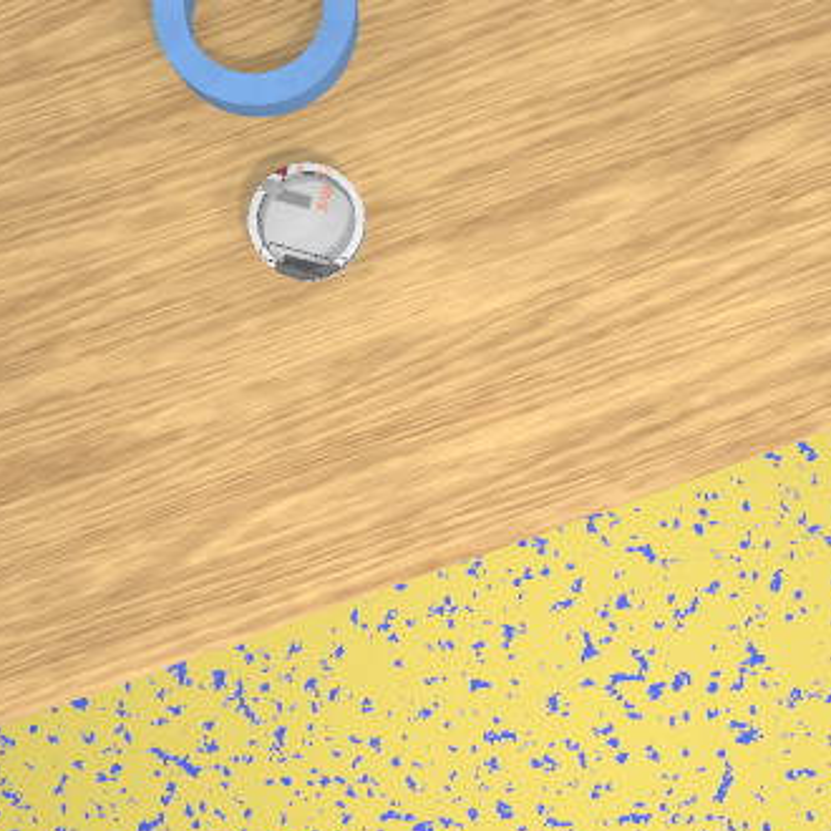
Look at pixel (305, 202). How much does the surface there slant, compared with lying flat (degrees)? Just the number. 0
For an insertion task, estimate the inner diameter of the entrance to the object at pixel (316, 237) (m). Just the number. 0.054
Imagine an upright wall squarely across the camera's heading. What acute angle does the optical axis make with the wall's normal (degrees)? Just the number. 84
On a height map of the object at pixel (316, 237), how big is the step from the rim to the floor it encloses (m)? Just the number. 0.017
